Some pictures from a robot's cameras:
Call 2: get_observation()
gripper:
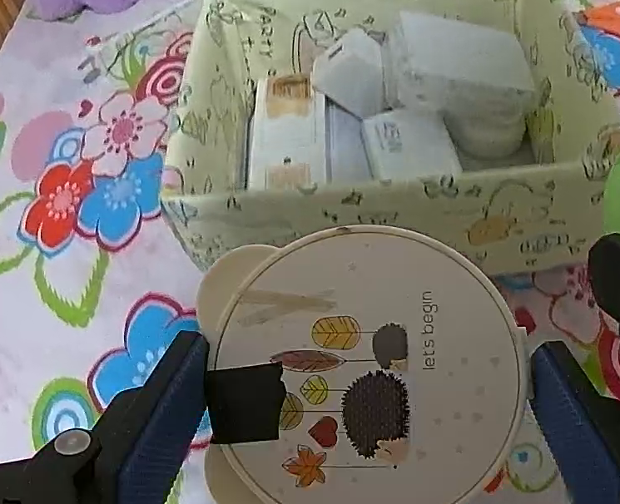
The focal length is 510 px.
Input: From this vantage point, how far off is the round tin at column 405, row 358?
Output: 11.2cm
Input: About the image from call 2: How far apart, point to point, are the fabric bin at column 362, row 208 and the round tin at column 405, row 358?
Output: 8.9cm
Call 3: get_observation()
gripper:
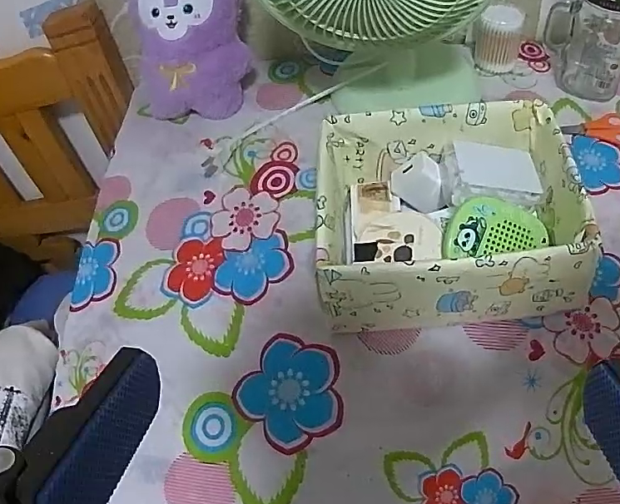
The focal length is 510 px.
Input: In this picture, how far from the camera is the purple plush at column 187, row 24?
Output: 50.0cm
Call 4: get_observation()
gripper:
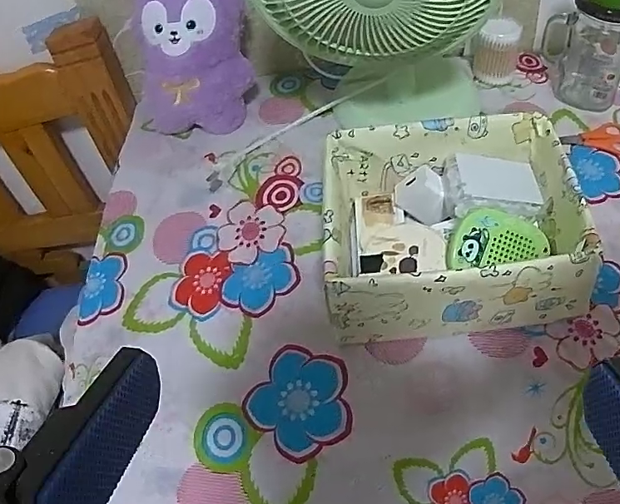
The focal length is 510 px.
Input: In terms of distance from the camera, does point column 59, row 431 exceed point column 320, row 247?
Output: no
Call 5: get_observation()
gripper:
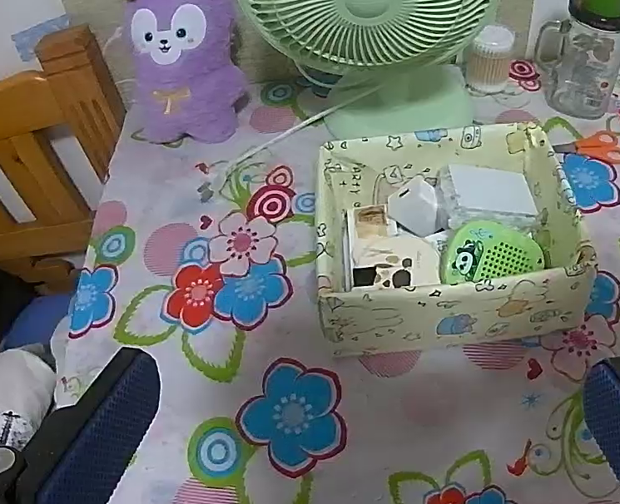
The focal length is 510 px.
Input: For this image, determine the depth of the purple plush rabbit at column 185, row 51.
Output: 51.0cm
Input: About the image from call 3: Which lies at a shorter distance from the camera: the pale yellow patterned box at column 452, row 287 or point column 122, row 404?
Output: point column 122, row 404
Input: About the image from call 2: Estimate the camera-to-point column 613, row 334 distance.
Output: 24.2cm
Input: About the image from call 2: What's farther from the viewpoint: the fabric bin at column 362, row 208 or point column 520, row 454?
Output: point column 520, row 454
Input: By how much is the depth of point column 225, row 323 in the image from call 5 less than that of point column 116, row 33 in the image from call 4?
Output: 14.2cm
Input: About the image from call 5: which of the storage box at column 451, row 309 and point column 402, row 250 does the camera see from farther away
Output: point column 402, row 250
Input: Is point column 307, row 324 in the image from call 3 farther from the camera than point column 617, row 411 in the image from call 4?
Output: yes
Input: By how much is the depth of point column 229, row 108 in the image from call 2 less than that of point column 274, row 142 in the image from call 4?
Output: 30.9cm
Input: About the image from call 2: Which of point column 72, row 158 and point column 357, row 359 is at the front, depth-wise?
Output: point column 357, row 359
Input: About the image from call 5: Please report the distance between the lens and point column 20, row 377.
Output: 60.8cm
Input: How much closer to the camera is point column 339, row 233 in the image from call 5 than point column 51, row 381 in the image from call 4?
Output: 20.8cm
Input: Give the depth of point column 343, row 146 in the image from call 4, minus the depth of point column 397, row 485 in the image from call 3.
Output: 9.7cm
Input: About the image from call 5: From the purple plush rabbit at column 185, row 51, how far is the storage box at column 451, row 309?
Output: 38.4cm
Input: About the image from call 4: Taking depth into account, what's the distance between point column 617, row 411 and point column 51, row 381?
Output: 69.7cm
